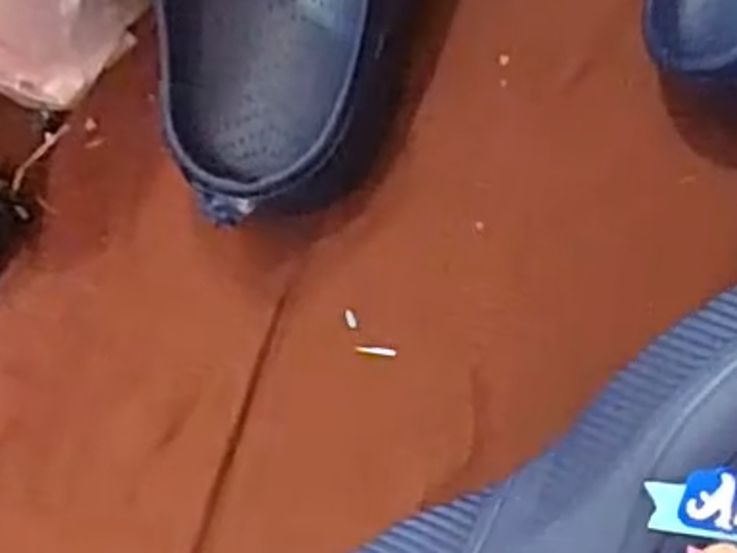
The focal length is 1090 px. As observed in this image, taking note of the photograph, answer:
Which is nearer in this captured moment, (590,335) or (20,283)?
(590,335)

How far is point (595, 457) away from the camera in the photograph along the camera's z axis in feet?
1.05

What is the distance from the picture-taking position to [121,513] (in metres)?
0.46

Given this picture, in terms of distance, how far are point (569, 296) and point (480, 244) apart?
43mm

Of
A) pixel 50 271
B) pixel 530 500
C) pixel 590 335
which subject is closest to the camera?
pixel 530 500

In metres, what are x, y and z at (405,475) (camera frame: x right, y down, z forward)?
(0.016, 0.081, 0.444)

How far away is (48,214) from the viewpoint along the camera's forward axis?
1.658 feet

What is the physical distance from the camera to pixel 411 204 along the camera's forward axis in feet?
1.52

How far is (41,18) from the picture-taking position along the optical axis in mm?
398

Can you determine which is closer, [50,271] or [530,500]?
[530,500]

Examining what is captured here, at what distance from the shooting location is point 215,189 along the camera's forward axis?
1.464 feet

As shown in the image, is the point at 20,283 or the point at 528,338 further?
the point at 20,283

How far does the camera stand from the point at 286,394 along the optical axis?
46.2 centimetres

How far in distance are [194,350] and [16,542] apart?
106 mm

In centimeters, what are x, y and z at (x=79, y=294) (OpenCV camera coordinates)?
(-12.0, 0.9, 49.2)

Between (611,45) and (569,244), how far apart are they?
0.09 m

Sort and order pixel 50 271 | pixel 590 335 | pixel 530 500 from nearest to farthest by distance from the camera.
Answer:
pixel 530 500, pixel 590 335, pixel 50 271

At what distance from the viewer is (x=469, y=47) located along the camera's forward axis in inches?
18.64

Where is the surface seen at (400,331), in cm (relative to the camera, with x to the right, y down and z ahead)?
(1.4, 2.3, 45.6)

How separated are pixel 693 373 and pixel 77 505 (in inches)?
10.78

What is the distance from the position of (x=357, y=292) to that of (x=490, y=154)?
0.08 metres

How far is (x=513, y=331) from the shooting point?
0.45m

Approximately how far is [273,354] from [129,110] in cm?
12.5
